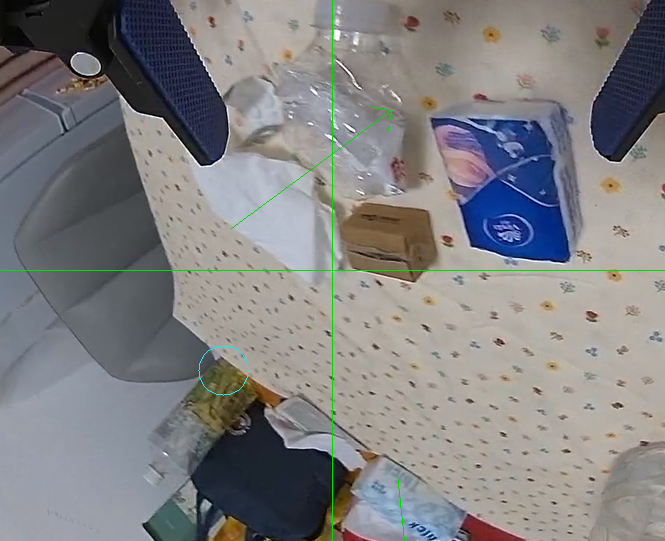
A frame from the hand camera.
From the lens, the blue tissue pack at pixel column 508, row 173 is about 0.171m away.
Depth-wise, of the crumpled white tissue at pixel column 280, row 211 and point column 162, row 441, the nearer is the crumpled white tissue at pixel column 280, row 211.
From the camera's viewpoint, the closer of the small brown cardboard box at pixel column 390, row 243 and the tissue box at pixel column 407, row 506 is the small brown cardboard box.
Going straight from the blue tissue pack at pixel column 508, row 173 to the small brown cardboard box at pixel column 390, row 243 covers 0.084m.
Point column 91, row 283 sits 0.785m from the camera.
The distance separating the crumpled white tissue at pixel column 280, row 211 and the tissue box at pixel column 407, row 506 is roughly 0.413m.
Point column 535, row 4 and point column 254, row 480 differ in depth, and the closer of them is point column 535, row 4.
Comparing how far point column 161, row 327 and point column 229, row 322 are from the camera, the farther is point column 161, row 327.
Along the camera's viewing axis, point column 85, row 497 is 0.949m out.
